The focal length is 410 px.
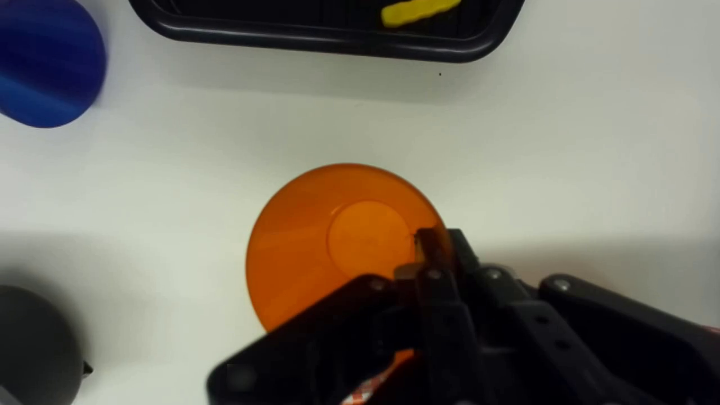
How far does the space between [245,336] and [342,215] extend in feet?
0.582

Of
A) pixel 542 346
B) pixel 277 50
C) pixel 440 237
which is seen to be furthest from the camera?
pixel 277 50

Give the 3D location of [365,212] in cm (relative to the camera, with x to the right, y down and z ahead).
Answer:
(0.2, 0.4, 18.5)

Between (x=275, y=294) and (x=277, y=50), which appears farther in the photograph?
(x=277, y=50)

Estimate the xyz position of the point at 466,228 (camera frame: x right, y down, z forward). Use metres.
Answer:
(0.078, 0.018, 0.308)

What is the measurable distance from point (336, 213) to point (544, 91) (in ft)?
0.651

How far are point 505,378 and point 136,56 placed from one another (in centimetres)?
29.8

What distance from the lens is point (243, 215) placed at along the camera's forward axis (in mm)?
299

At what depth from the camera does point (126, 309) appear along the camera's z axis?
1.005 ft

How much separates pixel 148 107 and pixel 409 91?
0.181 meters

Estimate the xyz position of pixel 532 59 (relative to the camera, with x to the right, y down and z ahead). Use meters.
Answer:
(0.121, -0.102, 0.292)

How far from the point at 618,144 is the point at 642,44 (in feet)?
0.234

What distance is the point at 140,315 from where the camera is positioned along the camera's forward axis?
30.8 cm

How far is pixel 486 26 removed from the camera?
26.8cm

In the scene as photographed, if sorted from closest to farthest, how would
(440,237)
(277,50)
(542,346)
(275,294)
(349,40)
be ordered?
(542,346)
(440,237)
(275,294)
(349,40)
(277,50)

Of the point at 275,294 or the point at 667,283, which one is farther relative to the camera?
the point at 667,283

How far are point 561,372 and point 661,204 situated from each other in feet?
0.997

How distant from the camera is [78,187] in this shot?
0.291 m

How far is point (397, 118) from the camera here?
0.963 ft

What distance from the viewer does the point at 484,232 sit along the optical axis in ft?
1.016

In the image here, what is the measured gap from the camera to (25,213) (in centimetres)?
29.3

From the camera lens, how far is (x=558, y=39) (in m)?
0.291
